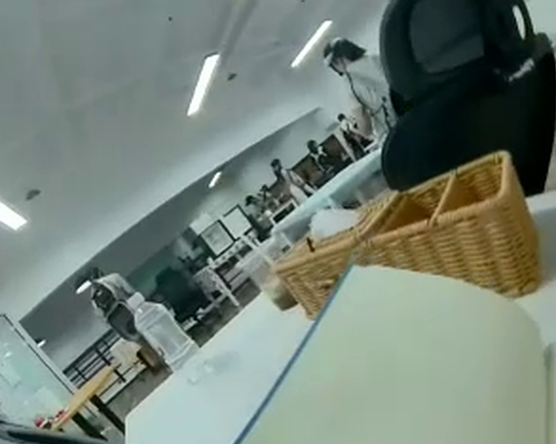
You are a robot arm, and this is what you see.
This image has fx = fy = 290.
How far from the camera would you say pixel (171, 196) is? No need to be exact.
472 centimetres

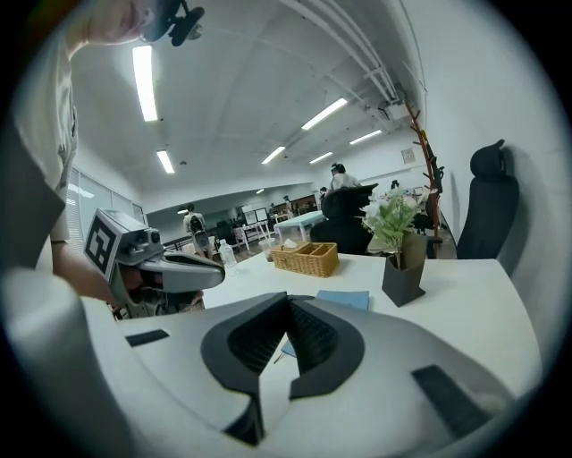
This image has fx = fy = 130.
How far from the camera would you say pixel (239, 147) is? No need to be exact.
412 centimetres

